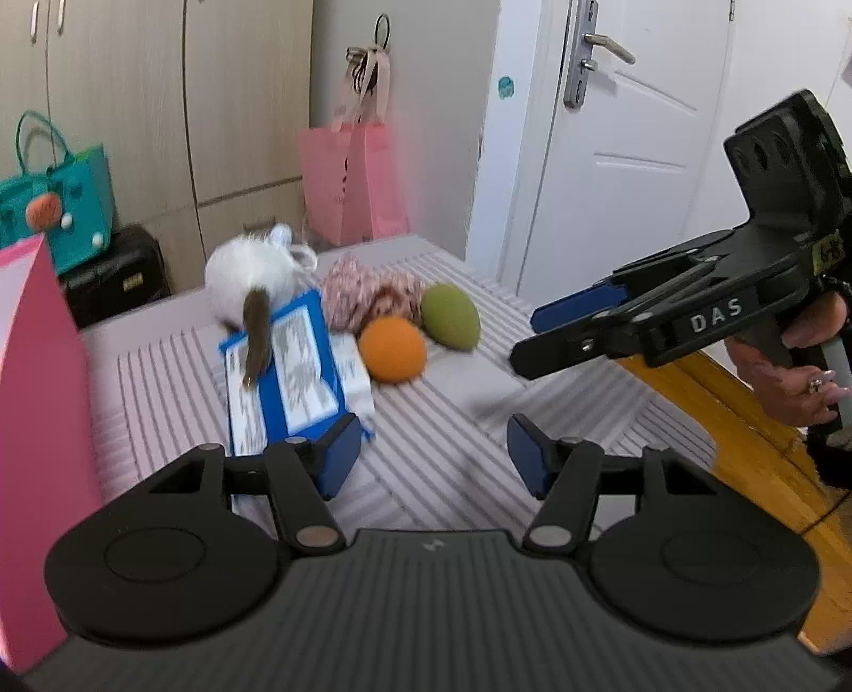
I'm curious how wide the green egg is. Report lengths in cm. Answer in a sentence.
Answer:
That'd be about 4.5 centimetres.
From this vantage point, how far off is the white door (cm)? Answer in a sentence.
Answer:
That's 73.5 centimetres.
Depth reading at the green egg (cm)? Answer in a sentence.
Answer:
The camera is 28.8 centimetres from the green egg.
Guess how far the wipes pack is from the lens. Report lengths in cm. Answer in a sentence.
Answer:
It's 21.7 centimetres away.
